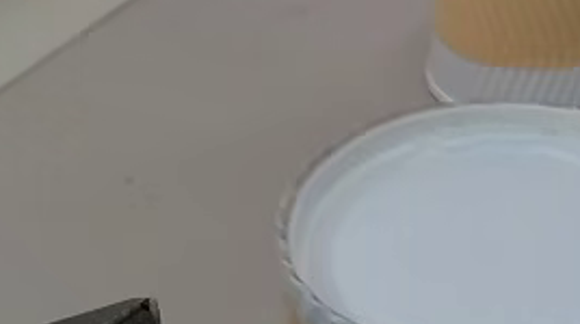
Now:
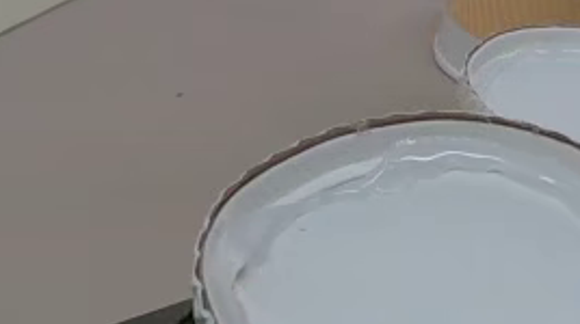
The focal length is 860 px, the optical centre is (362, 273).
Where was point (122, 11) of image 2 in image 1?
[70, 85]
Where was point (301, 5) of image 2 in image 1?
[272, 43]
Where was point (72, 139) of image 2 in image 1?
out of view
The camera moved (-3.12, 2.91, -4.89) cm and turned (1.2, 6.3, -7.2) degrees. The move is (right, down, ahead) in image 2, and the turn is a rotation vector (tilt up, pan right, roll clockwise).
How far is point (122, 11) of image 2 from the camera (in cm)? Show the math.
In image 1: (70, 85)
Lens distortion: small
Corrected for the turn = (70, 85) rotated by (-1.2, -6.3, 7.2) degrees = (-12, 54)
Shift in x = -12 - 122 = -134 px
Pixels from centre = -12 - 362 = -374 px
Depth = (focal length · move right - pixels from centre · move ahead) / shift = (860 · (-3.12) - (-374) · (-4.89)) / (-134) = (-2683.2 - 1828.86) / (-134) = -4512.06 / (-134) = 33.7 cm
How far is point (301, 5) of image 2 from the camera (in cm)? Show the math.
In image 1: (272, 43)
Lens distortion: small
Corrected for the turn = (272, 43) rotated by (-1.2, -6.3, 7.2) degrees = (205, 43)
Shift in x = 205 - 301 = -96 px
Pixels from centre = 205 - 362 = -157 px
Depth = (focal length · move right - pixels from centre · move ahead) / shift = (860 · (-3.12) - (-157) · (-4.89)) / (-96) = (-2683.2 - 767.73) / (-96) = -3450.93 / (-96) = 35.9 cm
